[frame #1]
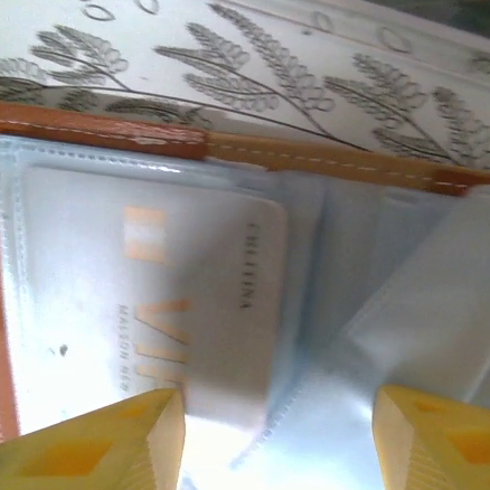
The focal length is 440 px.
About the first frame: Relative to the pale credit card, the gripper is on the right.
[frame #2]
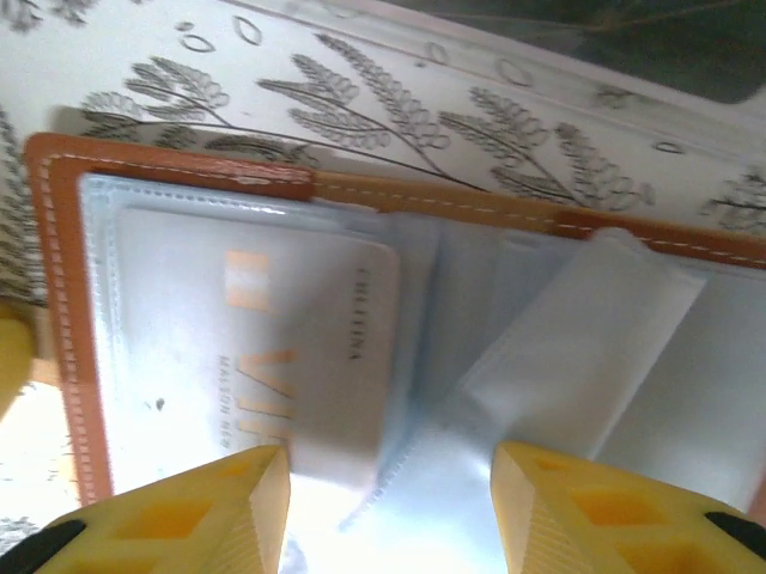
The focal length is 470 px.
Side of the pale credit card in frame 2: left.
